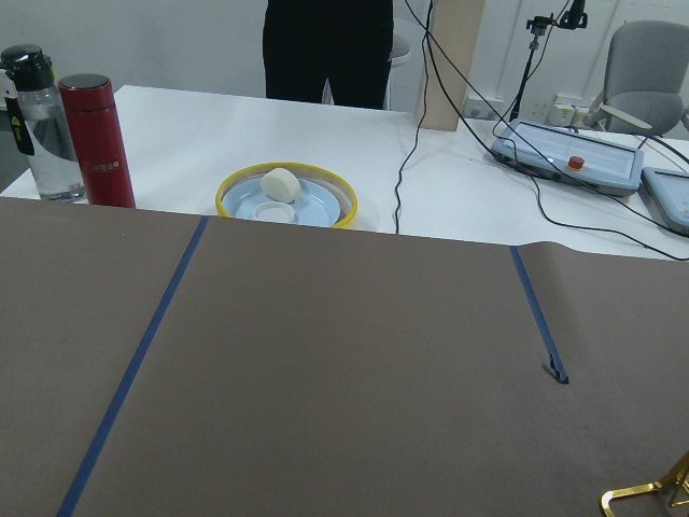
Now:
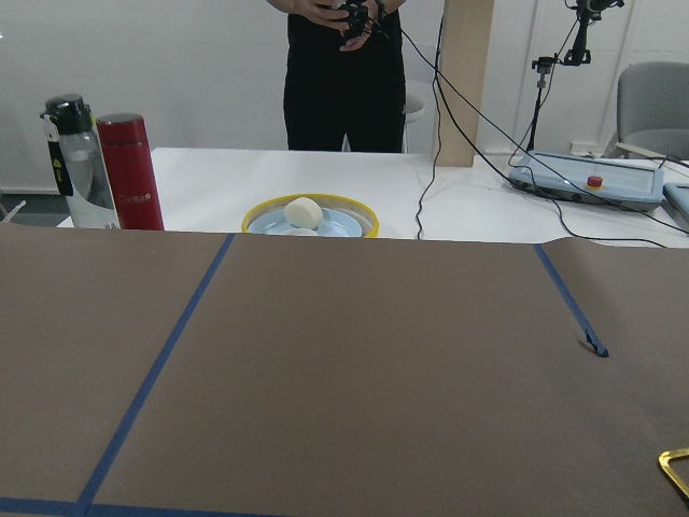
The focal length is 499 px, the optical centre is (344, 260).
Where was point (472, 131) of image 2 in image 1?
[458, 98]
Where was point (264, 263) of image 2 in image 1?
[238, 256]
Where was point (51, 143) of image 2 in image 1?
[8, 100]
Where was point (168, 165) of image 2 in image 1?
[136, 110]
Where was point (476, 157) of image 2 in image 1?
[460, 123]
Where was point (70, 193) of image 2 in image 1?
[31, 152]
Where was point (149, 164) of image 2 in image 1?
[117, 129]
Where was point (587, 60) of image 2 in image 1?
[583, 25]
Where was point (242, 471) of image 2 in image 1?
[213, 501]
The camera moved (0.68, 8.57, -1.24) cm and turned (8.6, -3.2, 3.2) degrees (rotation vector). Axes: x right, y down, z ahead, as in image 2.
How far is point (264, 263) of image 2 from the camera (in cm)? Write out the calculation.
Match in image 1: (238, 256)
Lens distortion: small
Without the rotation = (238, 256) rotated by (-8.6, 3.2, -3.2) degrees = (268, 336)
Shift in y = 336 - 263 = 73 px
Pixels from centre = 336 - 260 = 76 px
Depth = (focal length · move down - pixels from centre · move ahead) / shift = (499 · 8.57 - 76 · (-1.24)) / 73 = (4276.43 - (-94.24)) / 73 = 4370.67 / 73 = 59.9 cm
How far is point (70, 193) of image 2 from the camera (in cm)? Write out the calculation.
Match in image 1: (31, 152)
Lens distortion: small
Without the rotation = (31, 152) rotated by (-8.6, 3.2, -3.2) degrees = (70, 247)
Shift in y = 247 - 193 = 54 px
Pixels from centre = 247 - 260 = -13 px
Depth = (focal length · move down - pixels from centre · move ahead) / shift = (499 · 8.57 - (-13) · (-1.24)) / 54 = (4276.43 - 16.12) / 54 = 4260.31 / 54 = 78.9 cm
